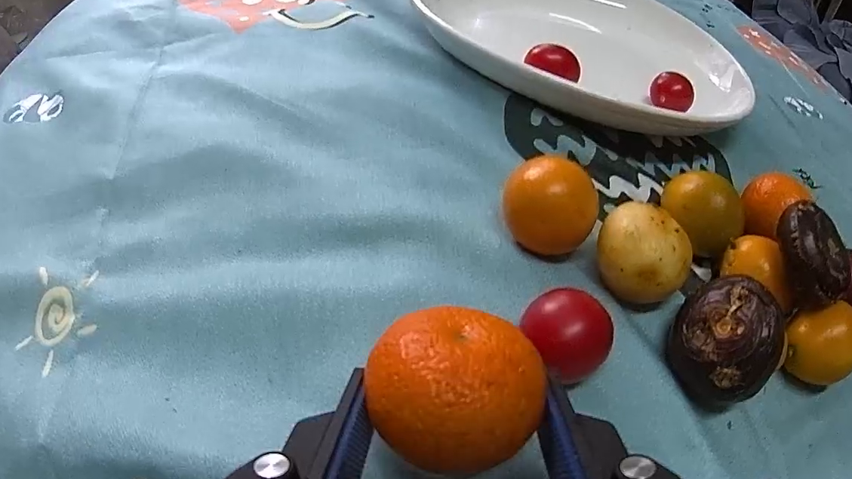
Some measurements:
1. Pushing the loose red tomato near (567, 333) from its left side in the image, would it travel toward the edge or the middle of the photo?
the edge
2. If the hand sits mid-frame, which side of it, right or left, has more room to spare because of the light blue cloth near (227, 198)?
right
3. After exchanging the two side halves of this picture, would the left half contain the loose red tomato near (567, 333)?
yes
